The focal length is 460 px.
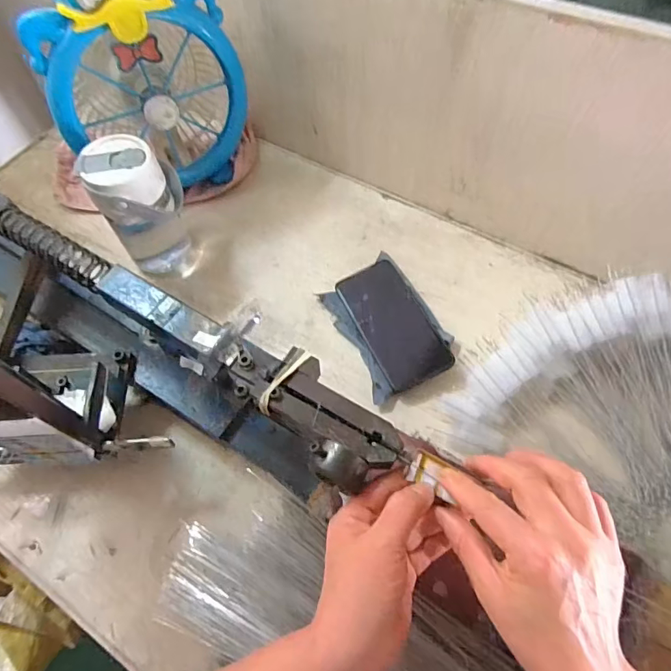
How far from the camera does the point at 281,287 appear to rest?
1.906 ft

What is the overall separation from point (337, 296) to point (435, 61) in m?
0.28

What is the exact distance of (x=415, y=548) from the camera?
13.19 inches

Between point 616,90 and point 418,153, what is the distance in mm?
227

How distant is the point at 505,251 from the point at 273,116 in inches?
15.11

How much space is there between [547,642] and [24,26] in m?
0.67

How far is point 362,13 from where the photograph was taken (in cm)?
49.0

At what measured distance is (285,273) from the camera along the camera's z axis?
23.31 inches

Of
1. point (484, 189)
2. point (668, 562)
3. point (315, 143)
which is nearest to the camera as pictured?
point (668, 562)

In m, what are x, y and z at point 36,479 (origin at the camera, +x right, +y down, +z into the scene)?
(-0.314, 0.151, 0.481)

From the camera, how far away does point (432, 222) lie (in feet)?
2.12

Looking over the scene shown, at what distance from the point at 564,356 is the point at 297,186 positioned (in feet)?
1.38

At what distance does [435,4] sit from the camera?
0.45 meters

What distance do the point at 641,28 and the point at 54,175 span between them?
726 millimetres

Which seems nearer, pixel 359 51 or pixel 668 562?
pixel 668 562

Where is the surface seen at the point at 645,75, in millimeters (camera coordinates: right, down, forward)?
(268, -225, 407)

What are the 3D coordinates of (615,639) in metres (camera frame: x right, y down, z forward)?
(0.154, 0.167, 0.261)

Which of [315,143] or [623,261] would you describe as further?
[315,143]

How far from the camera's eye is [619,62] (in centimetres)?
40.8

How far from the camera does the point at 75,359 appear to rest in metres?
0.48

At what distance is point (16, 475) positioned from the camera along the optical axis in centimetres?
48.0

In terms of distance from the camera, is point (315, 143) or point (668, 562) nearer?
point (668, 562)

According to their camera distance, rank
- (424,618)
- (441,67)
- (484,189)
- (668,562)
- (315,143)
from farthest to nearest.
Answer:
(315,143) > (484,189) > (441,67) > (668,562) > (424,618)
